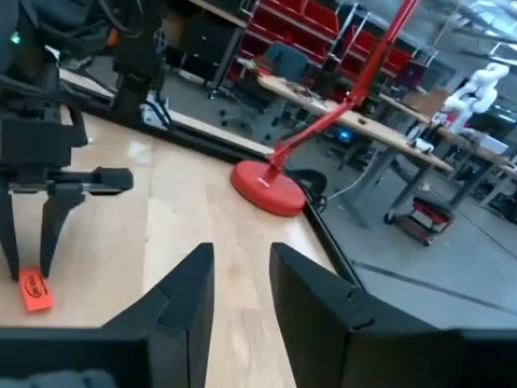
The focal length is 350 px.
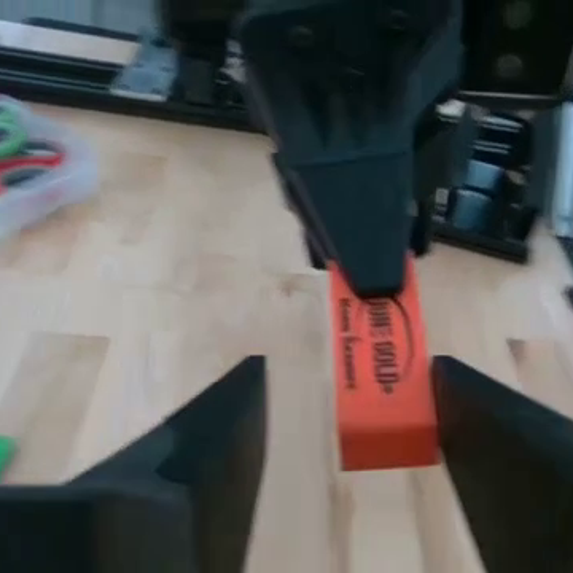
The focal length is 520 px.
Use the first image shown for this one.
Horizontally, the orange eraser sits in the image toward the left.
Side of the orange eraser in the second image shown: right.
